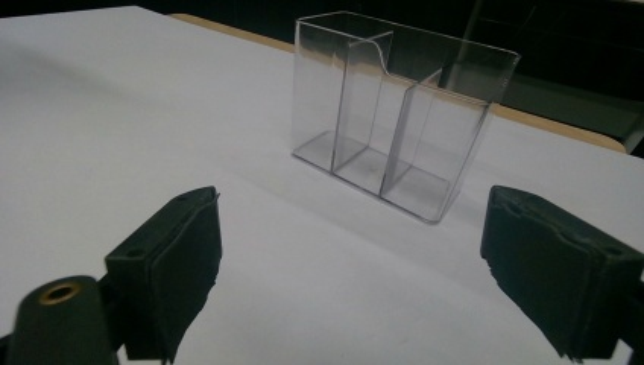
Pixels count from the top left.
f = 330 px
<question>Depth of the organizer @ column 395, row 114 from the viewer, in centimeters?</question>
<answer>19.5 cm</answer>
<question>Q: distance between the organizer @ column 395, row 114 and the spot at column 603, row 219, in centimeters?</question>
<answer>18.5 cm</answer>
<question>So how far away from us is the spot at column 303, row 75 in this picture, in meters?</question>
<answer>0.225 m</answer>
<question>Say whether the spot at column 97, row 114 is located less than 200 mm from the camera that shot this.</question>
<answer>no</answer>
